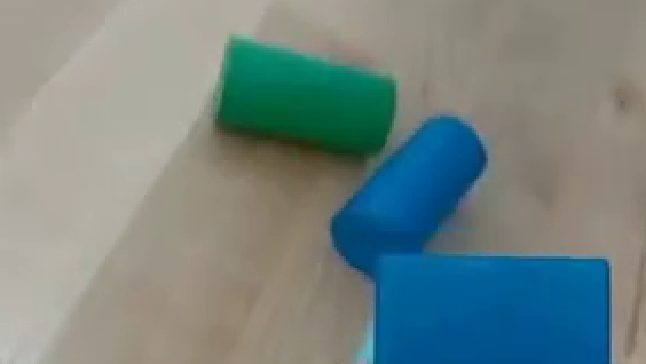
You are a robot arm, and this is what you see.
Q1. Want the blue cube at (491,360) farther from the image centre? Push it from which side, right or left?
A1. Left.

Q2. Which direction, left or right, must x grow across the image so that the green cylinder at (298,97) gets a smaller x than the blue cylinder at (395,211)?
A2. Right.

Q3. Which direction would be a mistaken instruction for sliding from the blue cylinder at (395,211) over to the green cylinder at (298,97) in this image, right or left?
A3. Right.

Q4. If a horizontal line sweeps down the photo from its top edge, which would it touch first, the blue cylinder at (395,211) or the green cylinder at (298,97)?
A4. The green cylinder.

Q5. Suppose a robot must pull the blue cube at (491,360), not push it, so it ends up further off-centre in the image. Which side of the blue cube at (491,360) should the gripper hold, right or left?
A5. Right.

